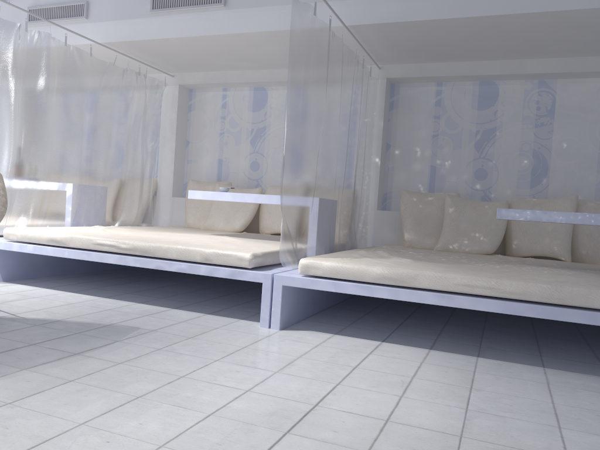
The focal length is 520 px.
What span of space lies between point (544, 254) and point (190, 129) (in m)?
3.69

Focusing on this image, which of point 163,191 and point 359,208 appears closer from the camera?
point 359,208

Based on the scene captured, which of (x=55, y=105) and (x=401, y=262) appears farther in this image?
(x=55, y=105)

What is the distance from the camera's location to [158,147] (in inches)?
228

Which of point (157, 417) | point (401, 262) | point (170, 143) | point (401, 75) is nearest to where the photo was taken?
point (157, 417)

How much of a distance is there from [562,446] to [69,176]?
3.96 meters

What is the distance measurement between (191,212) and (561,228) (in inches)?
131

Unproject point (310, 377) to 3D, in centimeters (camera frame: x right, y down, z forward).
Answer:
(4, 60, 205)

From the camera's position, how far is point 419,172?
472 cm

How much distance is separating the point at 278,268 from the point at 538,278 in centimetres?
141

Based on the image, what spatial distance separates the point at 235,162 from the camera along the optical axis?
17.8 feet

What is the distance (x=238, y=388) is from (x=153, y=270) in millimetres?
3207

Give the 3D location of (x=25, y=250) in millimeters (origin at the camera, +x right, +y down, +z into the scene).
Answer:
(-1847, 171, 3495)

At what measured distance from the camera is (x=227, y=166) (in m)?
5.46

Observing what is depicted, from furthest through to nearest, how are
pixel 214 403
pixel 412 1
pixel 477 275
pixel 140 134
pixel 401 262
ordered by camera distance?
pixel 140 134, pixel 412 1, pixel 401 262, pixel 477 275, pixel 214 403

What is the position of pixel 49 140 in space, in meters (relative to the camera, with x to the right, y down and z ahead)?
(-1.95, -0.66, 4.05)

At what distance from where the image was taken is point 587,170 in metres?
4.23

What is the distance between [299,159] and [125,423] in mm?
1895

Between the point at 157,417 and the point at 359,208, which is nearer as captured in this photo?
the point at 157,417

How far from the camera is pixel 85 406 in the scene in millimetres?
1617

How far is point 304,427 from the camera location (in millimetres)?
1575

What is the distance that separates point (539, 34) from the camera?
12.0ft

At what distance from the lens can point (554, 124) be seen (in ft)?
14.2
